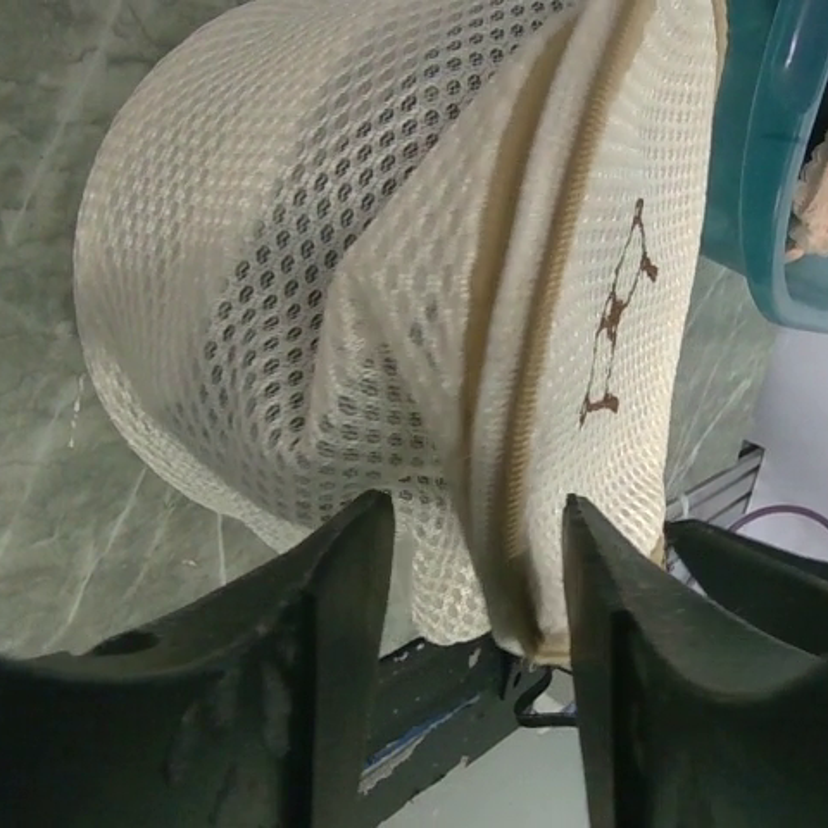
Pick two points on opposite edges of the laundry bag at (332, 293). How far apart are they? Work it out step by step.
True span: about 16.0 cm
Edges: (74, 262), (680, 337)
Apparent span = sqrt((680 - 74)^2 + (337 - 262)^2) = 611 px
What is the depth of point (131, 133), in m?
0.17
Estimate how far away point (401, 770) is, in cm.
39.8
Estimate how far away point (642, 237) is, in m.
0.18
